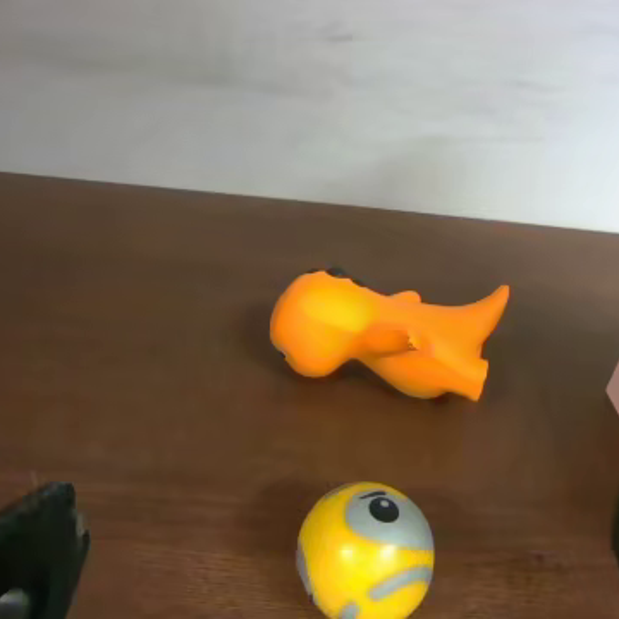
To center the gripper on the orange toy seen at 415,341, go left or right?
right
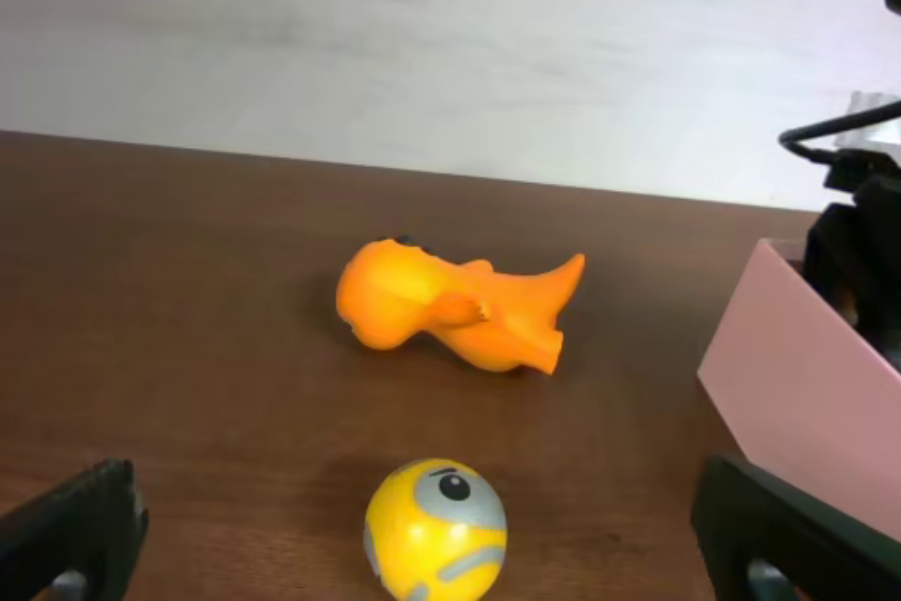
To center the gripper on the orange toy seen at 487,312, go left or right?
right
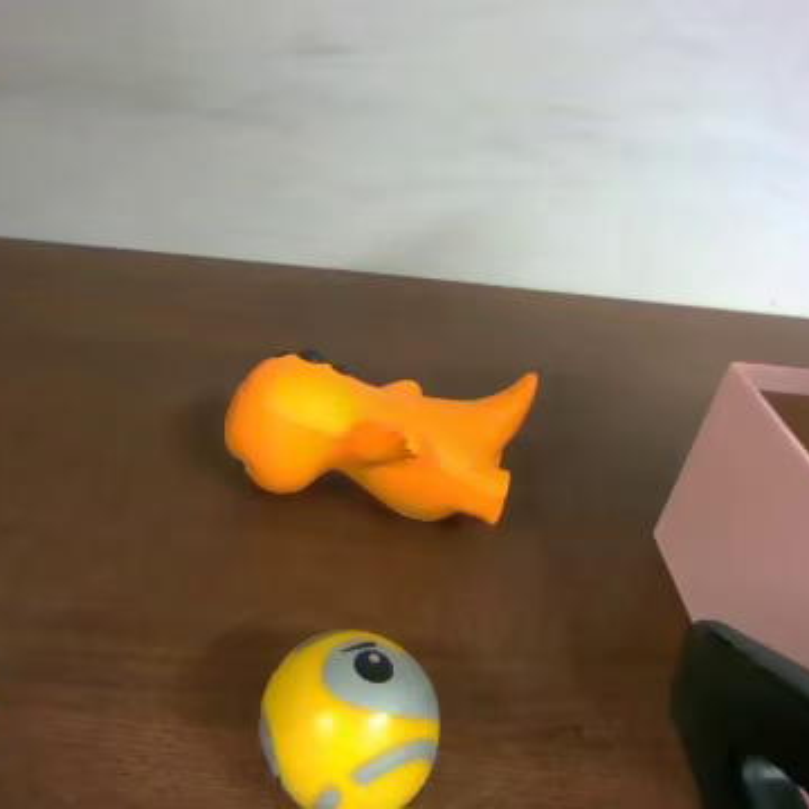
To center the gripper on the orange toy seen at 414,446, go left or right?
right
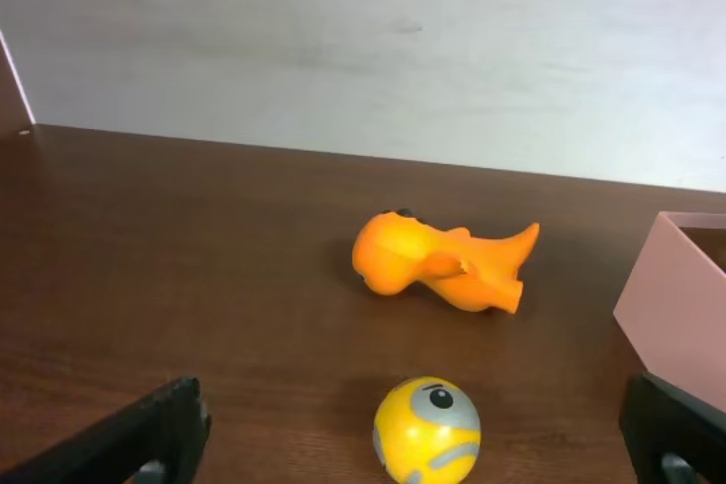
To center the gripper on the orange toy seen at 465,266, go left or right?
right
